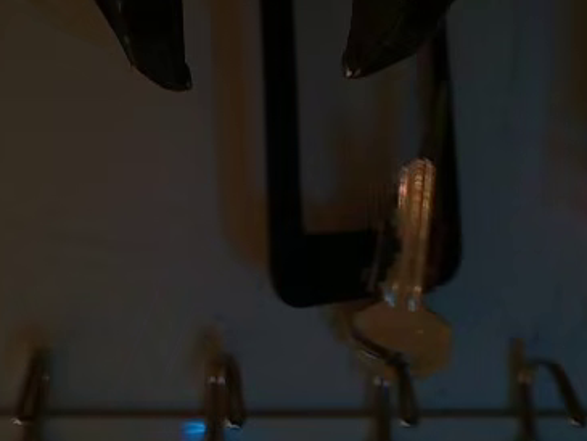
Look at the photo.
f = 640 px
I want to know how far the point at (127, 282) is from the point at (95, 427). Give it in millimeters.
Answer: 33 millimeters
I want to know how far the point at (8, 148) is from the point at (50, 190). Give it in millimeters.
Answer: 13 millimeters
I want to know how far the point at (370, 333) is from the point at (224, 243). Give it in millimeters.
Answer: 44 millimeters
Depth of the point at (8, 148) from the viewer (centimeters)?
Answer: 13.3 centimeters
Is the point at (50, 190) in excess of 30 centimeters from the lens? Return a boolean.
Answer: false
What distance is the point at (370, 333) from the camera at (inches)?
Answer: 6.5 inches
